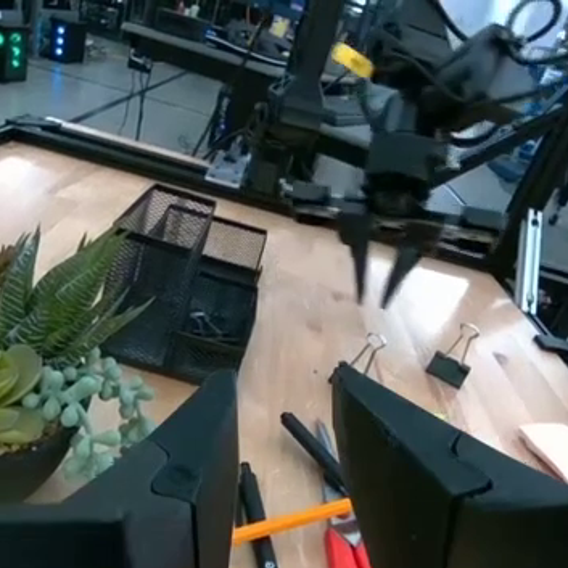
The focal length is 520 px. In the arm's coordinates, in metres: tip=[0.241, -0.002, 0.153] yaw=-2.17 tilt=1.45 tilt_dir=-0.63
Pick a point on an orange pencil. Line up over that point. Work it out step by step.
Orange pencil: at (272, 525)
Where the gripper would land: below the picture
Offset right in the picture ≈ 0.052 m
Offset up in the picture ≈ 0.098 m
Picture right, in the arm's axes = (cos(yaw), sin(yaw)) = (cos(-2.17), sin(-2.17)) = (-0.564, -0.826)
Picture up, in the arm's axes = (-sin(yaw), cos(yaw)) = (0.826, -0.564)
Move = offset right × picture right + offset up × picture up = 0.052 × (-0.564, -0.826) + 0.098 × (0.826, -0.564) = (0.052, -0.098) m
Goal = tip + move = (0.241, -0.002) + (0.052, -0.098) = (0.293, -0.100) m
Length of the move = √(0.052² + (-0.098)²) = 0.111 m
Lined up before the move (within 0.02 m)? 0.111 ≥ 0.02, so no
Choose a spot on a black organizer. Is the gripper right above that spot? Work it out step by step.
Black organizer: at (187, 264)
Where the gripper would land: below the picture
Offset right in the picture ≈ -0.021 m
Offset up in the picture ≈ 0.231 m
Picture right, in the arm's axes = (cos(yaw), sin(yaw)) = (cos(-2.17), sin(-2.17)) = (-0.564, -0.826)
Picture up, in the arm's axes = (-sin(yaw), cos(yaw)) = (0.826, -0.564)
Move = offset right × picture right + offset up × picture up = -0.021 × (-0.564, -0.826) + 0.231 × (0.826, -0.564) = (0.203, -0.113) m
Goal = tip + move = (0.241, -0.002) + (0.203, -0.113) = (0.444, -0.115) m
Length of the move = √(0.203² + (-0.113)²) = 0.232 m
Lined up (within 0.02 m)? 0.232 ≥ 0.02, so no
